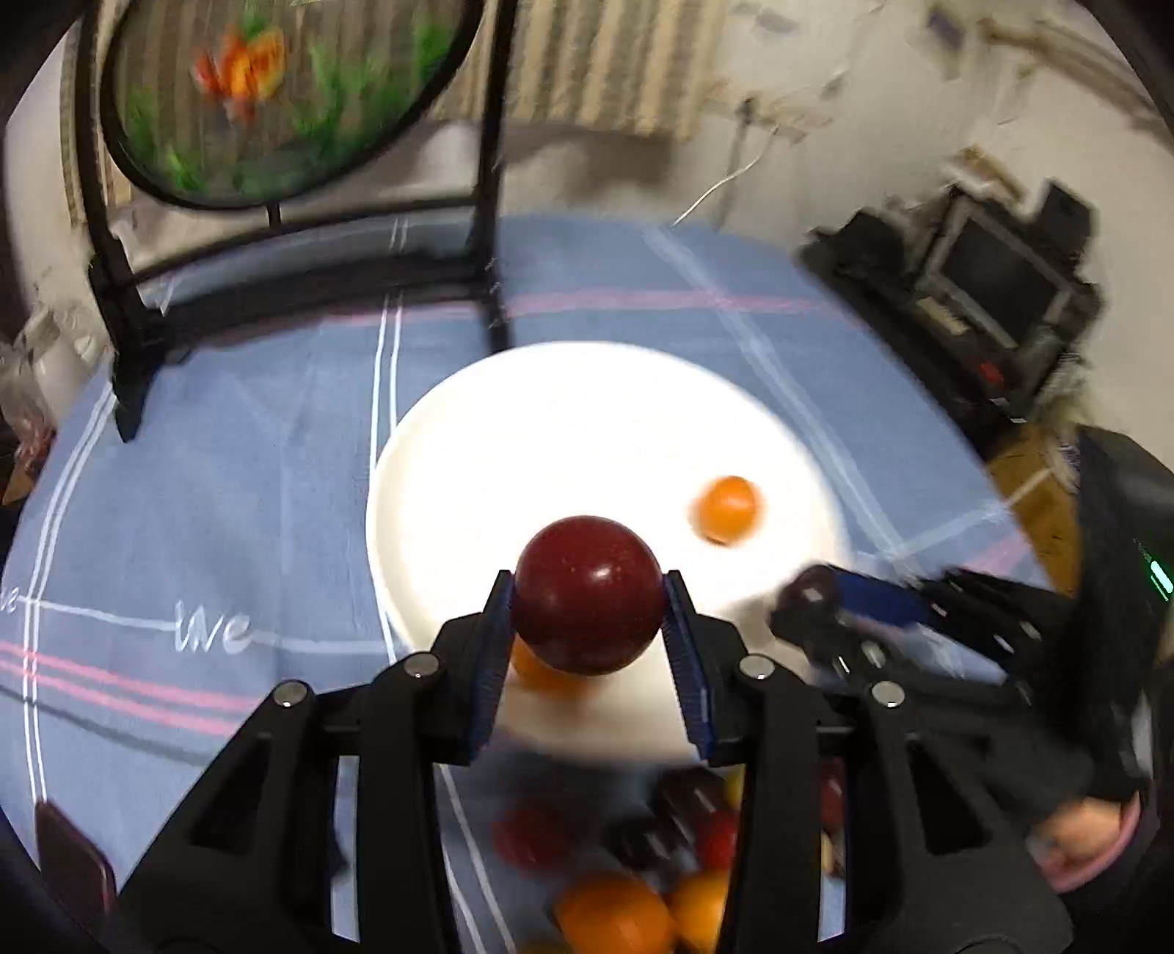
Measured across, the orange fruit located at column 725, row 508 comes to 41 mm.
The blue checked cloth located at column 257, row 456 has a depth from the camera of 234 mm.
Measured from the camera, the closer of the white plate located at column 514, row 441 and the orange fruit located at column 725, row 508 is the orange fruit.
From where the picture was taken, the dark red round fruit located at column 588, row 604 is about 101 mm away.
